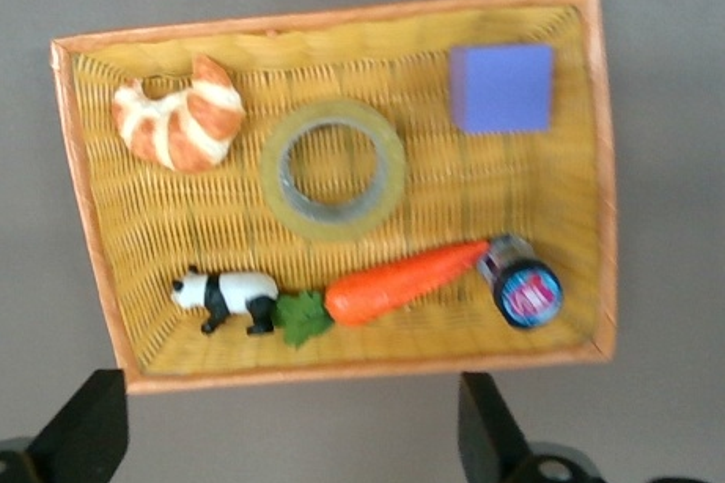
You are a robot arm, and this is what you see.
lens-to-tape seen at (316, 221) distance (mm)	475
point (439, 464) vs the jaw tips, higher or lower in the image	lower
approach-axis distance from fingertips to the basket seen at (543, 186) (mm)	341
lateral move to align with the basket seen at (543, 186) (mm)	right by 185
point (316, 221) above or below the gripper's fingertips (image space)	above
